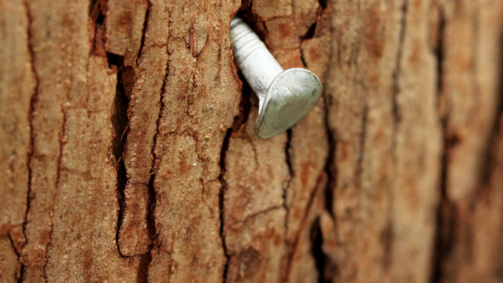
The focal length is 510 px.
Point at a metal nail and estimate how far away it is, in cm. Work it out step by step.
Pixel: (272, 83)
Opposite edges: (231, 20), (297, 121)
Size in the image = √((297 - 231)² + (121 - 20)²) = 121 px
Actual size ≈ 1.5 cm
Depth = focal length · actual size / size in the image = 510 · 1.5 / 121 = 6.3 cm
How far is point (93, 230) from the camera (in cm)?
6.2
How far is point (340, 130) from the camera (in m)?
0.076
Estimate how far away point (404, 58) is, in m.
0.078
